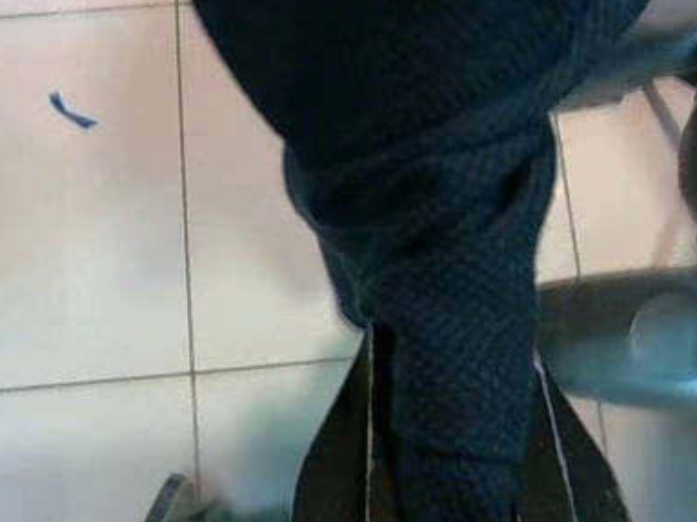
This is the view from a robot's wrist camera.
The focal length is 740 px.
The z-distance from the camera to the spot at pixel (594, 475) is 7.4 cm.
The distance from the spot at pixel (408, 435) to the spot at pixel (424, 151) is 2.8 cm.
Seen from the camera, the spot at pixel (424, 151) lies at a depth of 7.4 cm.
The photo places the spot at pixel (408, 435) at a depth of 7.2 cm.
The camera sees the spot at pixel (201, 446) at a depth of 95.6 cm.
The scene depth at the spot at pixel (106, 357) is 95.9 cm.
The spot at pixel (184, 308) sits 97.1 cm from the camera.
